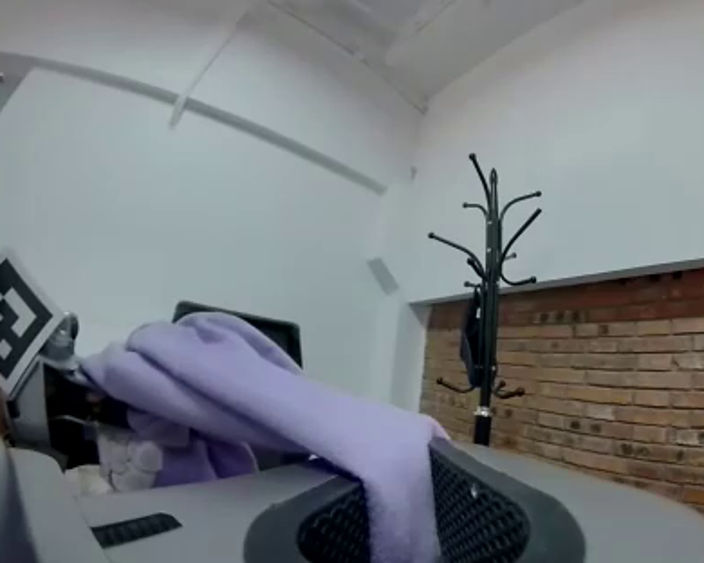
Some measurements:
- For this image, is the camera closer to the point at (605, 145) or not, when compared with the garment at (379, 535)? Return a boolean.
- false
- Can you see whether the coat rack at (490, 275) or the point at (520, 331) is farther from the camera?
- the point at (520, 331)
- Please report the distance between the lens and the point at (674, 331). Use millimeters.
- about 447 mm
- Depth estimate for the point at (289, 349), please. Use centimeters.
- about 68.0 cm
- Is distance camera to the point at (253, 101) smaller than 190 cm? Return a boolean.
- true
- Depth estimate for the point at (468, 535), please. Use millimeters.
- about 59 mm
